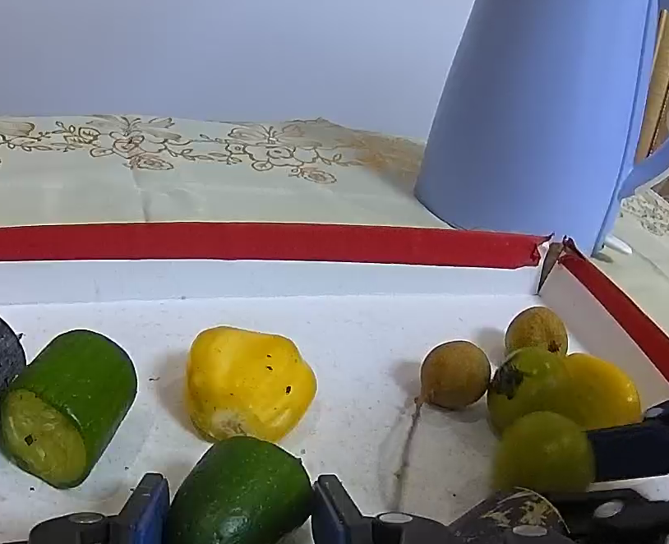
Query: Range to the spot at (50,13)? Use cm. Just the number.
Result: 95.5
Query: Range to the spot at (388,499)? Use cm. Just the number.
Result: 18.7
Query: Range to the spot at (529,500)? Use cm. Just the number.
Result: 14.7
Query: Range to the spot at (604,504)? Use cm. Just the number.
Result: 14.9
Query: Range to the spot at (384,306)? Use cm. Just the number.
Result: 28.9
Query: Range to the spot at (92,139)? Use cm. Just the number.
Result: 43.8
